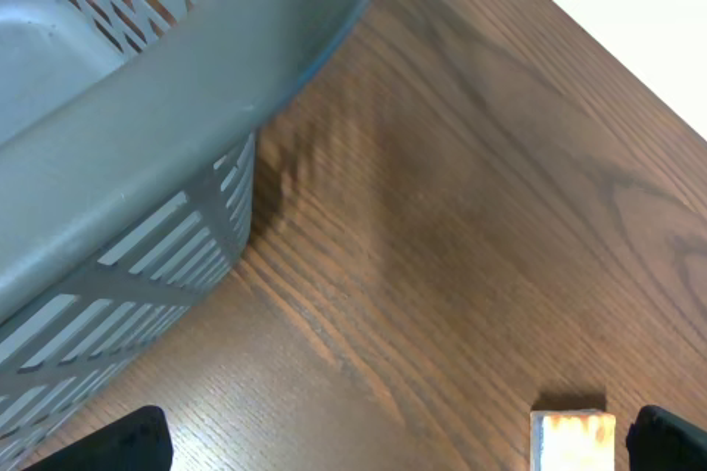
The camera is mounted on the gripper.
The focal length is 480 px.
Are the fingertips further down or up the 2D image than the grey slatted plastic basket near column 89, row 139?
down
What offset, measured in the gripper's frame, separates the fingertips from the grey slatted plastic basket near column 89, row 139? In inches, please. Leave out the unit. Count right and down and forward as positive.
(-2.0, -2.2, 0.4)
